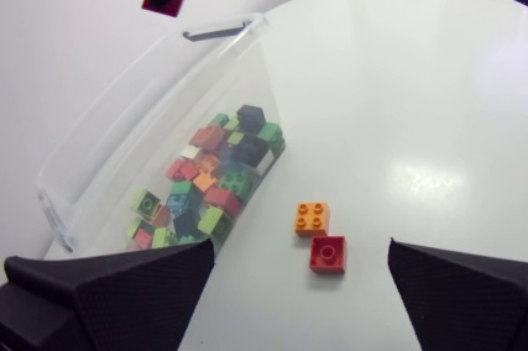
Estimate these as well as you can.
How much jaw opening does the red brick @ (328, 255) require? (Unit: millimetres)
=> around 33mm
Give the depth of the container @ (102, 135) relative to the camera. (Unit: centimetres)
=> around 28.6cm
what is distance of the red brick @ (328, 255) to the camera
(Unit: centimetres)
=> around 26.3cm
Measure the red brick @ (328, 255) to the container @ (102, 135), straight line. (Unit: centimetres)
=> around 30.5cm
